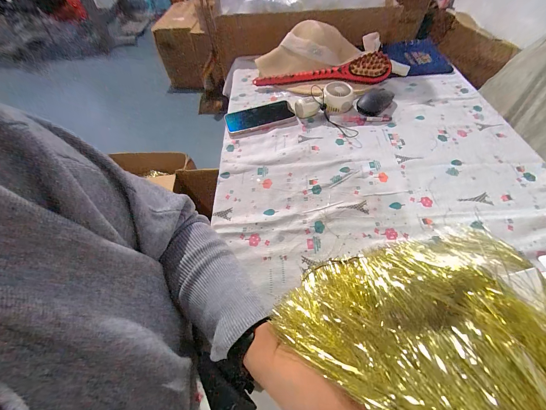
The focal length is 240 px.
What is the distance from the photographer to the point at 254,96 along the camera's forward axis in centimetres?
62.1

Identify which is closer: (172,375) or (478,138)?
(172,375)

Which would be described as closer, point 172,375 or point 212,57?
point 172,375

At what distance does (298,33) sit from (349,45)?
0.140 meters

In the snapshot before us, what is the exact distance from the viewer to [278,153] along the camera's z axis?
489 mm

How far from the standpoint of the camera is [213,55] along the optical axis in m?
2.097

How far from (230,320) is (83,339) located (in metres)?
0.110

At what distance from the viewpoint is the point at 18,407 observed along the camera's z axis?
128 mm

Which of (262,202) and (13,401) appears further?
(262,202)

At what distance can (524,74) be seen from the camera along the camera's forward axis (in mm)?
707

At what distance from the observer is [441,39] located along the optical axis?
109.9 cm

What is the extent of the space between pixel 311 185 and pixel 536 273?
31.5 cm

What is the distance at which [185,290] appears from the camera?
0.889 feet

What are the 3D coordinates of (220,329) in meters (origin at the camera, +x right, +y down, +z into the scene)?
(-0.049, 0.118, 0.225)

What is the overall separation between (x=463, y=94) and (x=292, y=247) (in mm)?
574

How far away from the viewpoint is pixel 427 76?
2.047 ft

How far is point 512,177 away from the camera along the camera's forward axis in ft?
1.367

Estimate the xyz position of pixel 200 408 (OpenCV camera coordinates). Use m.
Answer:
(-0.078, 0.221, 0.258)

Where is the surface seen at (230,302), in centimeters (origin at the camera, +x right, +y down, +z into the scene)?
(-4.3, 9.8, 23.8)

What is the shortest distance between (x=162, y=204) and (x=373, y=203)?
1.068ft

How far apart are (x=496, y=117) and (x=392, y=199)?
1.150 feet

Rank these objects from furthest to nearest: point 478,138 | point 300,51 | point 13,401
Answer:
point 300,51
point 478,138
point 13,401

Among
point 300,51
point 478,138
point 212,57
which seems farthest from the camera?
point 212,57
